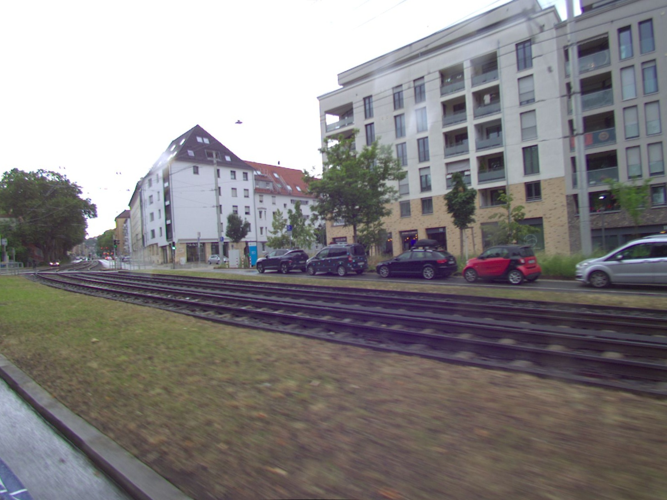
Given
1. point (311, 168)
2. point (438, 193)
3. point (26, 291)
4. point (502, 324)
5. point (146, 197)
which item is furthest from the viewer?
point (146, 197)

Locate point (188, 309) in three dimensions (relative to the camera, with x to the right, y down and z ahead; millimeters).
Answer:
(-3534, 1408, 9977)

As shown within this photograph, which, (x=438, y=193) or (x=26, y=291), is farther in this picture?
(x=438, y=193)

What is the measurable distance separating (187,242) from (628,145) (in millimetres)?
57252

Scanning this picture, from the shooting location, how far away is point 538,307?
390 inches

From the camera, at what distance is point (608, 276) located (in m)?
14.8

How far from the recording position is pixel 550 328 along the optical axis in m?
7.04

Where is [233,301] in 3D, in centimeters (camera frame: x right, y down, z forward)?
(-279, 137, 1141)

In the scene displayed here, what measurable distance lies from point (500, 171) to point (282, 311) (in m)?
32.3

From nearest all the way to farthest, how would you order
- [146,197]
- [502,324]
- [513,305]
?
1. [502,324]
2. [513,305]
3. [146,197]

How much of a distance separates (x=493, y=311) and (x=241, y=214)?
6799cm

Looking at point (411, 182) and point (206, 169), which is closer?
point (411, 182)

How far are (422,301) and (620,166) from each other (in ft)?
94.4

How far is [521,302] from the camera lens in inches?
408

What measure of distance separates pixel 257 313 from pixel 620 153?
32588 millimetres

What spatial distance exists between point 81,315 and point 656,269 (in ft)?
54.5

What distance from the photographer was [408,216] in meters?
42.5

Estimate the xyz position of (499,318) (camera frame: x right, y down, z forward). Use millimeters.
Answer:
(3229, 1309, 8297)

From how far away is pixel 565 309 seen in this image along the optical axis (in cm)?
958

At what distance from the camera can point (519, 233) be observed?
29866 millimetres

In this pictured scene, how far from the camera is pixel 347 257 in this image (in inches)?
906

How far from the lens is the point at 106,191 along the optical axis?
81.9ft
